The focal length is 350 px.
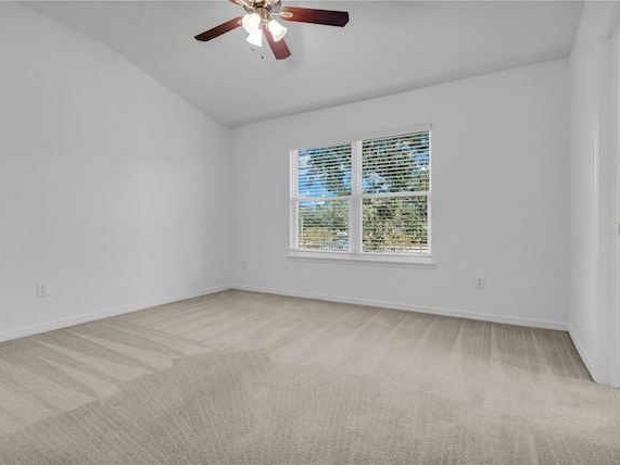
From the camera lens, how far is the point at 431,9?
2778mm

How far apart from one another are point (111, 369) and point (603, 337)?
3.11 m

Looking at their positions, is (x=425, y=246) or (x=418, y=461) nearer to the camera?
(x=418, y=461)

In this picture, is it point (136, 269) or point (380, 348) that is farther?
point (136, 269)

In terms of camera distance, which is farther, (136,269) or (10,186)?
(136,269)

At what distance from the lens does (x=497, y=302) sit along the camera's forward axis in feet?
11.2

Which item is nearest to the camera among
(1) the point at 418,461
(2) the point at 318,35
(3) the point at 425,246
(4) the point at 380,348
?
(1) the point at 418,461

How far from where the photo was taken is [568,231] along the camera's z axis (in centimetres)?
314

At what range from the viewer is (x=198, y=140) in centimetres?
477

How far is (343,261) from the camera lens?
431 centimetres

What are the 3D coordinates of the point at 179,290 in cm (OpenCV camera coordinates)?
(-172, 77, 451)

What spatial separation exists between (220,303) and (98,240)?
1542mm

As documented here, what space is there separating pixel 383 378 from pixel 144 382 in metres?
1.48

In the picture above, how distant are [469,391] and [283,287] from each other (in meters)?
3.08

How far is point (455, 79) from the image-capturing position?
3.57 meters

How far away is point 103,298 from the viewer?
369 centimetres

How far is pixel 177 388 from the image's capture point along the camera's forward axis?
2036 millimetres

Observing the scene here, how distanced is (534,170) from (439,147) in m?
0.90

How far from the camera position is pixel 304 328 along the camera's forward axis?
3.25m

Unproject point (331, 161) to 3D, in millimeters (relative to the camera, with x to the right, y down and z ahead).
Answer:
(277, -917, 4457)

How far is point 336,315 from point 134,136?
3.10 m

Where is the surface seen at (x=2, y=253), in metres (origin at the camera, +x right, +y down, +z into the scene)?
(-2.68, 0.18, 2.95)

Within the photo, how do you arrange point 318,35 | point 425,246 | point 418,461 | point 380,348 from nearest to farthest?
point 418,461 < point 380,348 < point 318,35 < point 425,246
